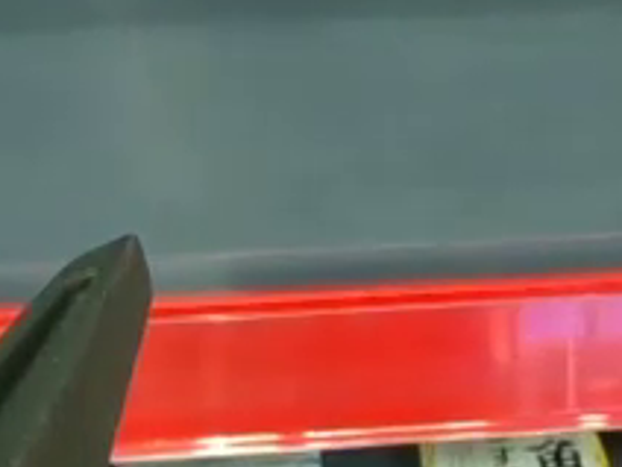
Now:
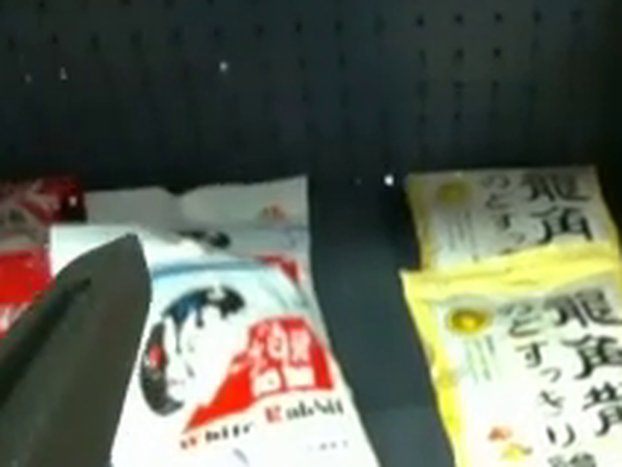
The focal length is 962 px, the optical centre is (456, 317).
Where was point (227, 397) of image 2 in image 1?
out of view
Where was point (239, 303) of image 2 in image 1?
out of view
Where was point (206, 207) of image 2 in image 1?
hidden
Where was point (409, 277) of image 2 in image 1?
out of view
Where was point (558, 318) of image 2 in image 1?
out of view
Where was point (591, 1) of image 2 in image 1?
hidden
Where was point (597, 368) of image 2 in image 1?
out of view
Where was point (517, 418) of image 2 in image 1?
out of view
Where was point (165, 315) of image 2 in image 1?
out of view
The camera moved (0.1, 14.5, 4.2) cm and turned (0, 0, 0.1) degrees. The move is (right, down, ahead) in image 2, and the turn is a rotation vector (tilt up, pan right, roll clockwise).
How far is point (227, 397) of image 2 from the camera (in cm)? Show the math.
Match in image 1: out of view, so can't triangulate
Estimated depth ≈ 43.9 cm
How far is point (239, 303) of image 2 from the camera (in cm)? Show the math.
Match in image 1: out of view, so can't triangulate
Estimated depth ≈ 45.5 cm
